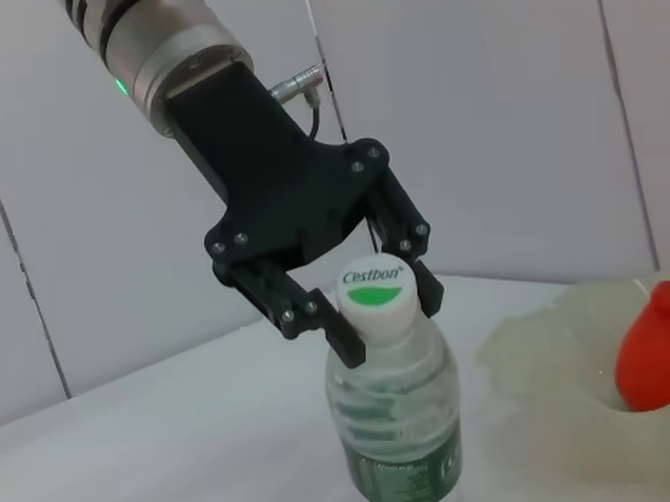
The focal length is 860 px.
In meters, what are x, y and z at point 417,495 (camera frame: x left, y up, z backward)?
(-0.040, -0.118, -0.418)

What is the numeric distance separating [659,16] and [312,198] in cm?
40.2

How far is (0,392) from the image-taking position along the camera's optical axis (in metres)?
0.866

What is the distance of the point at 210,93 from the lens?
0.397 metres

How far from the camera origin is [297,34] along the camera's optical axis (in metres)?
1.001

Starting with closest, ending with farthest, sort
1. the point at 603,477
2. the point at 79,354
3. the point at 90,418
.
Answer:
the point at 603,477, the point at 90,418, the point at 79,354

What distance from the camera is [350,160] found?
0.390m

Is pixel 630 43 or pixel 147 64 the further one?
pixel 630 43

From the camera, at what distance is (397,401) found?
40.1 centimetres

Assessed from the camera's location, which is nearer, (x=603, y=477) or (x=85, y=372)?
(x=603, y=477)

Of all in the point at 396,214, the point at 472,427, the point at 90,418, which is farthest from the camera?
the point at 90,418

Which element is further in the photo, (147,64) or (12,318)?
(12,318)

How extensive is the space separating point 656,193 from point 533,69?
0.155m

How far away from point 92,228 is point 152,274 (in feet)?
0.269

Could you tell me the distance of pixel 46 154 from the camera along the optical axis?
87.3 cm

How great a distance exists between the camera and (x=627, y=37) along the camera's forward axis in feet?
2.260

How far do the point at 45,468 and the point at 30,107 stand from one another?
1.210 ft

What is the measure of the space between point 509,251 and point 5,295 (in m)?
0.512

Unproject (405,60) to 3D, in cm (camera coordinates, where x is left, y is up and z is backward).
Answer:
(-7.3, 20.0, -91.4)

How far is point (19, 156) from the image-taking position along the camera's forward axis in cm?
86.1

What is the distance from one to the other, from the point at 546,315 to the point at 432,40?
39.7 centimetres

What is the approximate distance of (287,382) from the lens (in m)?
0.744

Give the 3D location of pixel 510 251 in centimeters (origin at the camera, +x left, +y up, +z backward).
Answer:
(-17.6, -0.1, -88.1)
